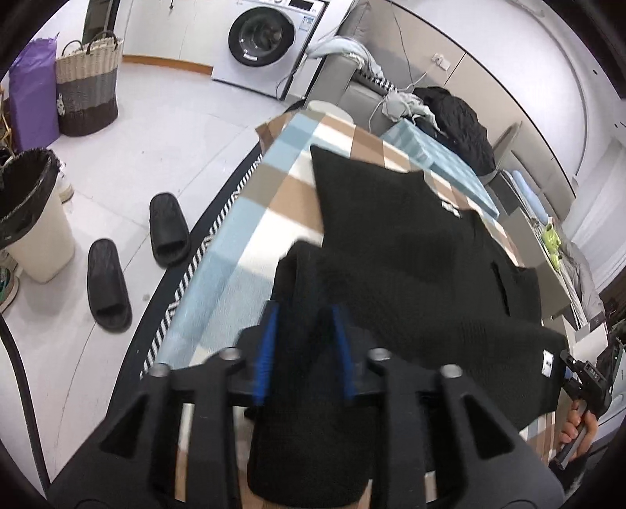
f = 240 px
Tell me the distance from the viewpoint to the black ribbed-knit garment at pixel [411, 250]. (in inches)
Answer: Roughly 9.7 inches from the viewpoint.
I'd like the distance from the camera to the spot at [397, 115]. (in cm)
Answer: 131.2 centimetres from the camera.
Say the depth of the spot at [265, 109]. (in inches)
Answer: It's roughly 64.7 inches from the lens.
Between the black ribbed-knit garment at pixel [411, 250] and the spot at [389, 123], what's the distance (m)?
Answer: The distance is about 1.491 metres.
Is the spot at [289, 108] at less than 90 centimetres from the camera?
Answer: no
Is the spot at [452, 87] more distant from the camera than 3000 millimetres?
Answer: no
